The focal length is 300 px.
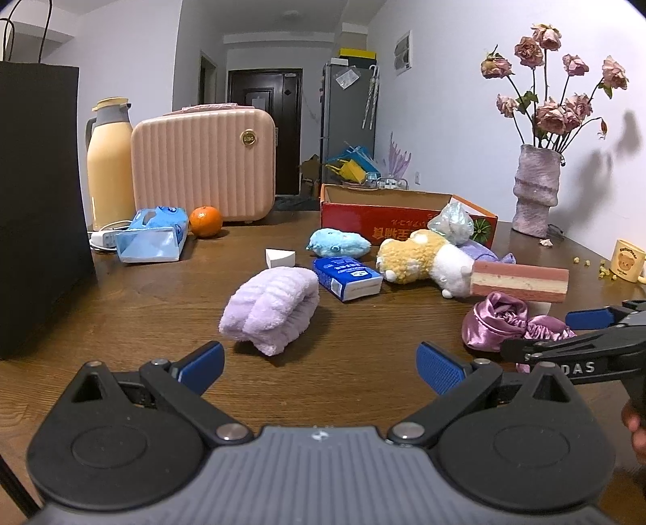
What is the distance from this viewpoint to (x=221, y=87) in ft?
12.46

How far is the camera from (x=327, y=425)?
184 millimetres

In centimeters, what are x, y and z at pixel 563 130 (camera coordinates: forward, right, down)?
(43.6, 51.7, -29.8)

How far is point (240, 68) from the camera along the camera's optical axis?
3884 millimetres

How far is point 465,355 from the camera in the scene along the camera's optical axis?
250mm

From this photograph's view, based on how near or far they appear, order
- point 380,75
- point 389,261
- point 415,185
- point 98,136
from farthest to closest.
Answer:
point 380,75 > point 415,185 > point 98,136 > point 389,261

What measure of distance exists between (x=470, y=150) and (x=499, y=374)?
1531 mm

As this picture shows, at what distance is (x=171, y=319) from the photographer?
0.940 feet

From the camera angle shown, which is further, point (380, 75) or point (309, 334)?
point (380, 75)

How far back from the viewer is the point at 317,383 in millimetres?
221

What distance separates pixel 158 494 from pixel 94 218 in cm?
73.7

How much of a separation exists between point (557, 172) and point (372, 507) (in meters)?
0.86

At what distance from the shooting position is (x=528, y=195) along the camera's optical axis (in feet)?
2.08

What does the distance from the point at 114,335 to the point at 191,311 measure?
9.1 cm

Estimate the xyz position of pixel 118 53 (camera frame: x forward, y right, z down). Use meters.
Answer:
(1.835, -1.957, -2.088)

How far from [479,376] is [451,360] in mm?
27

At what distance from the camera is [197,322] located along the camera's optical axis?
286mm

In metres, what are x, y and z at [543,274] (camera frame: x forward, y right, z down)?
(0.223, 0.204, 0.004)

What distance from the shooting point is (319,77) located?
4.11 meters

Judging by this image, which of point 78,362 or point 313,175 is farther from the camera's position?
point 313,175

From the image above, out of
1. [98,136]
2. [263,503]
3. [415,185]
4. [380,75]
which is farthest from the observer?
[380,75]

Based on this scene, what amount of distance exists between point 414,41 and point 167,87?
2134mm

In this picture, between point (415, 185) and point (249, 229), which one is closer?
point (249, 229)
